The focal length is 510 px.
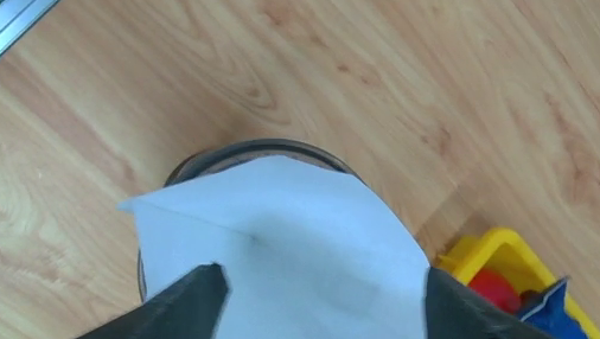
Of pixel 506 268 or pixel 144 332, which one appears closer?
pixel 144 332

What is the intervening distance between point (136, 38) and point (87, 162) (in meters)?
0.099

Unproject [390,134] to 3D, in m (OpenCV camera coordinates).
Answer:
(0.080, -0.030, 0.450)

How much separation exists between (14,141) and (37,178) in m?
0.029

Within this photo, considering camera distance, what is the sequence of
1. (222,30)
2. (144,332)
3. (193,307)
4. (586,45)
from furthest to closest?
1. (586,45)
2. (222,30)
3. (193,307)
4. (144,332)

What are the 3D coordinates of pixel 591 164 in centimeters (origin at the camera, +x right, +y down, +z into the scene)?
(29.7, -0.6, 51.0)

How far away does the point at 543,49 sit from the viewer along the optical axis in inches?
19.15

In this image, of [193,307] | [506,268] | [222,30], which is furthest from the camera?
[506,268]

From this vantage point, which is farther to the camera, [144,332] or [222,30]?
[222,30]

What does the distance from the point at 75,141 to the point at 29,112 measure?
0.117 feet

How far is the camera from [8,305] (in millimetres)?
376

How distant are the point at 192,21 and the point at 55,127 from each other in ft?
0.416

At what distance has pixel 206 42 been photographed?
0.405 metres

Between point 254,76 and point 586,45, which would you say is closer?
point 254,76

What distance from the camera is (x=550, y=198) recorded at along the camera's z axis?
0.500 meters

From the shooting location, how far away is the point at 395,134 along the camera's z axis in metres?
0.451

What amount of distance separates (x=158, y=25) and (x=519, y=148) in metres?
0.340

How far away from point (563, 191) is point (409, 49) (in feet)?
0.716

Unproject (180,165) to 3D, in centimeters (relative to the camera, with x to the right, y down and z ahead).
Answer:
(-9.1, -0.3, 39.9)

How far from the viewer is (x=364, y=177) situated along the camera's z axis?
446 mm

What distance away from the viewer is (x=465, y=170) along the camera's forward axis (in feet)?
1.547

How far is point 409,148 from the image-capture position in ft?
1.493

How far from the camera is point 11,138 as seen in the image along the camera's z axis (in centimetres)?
37.2
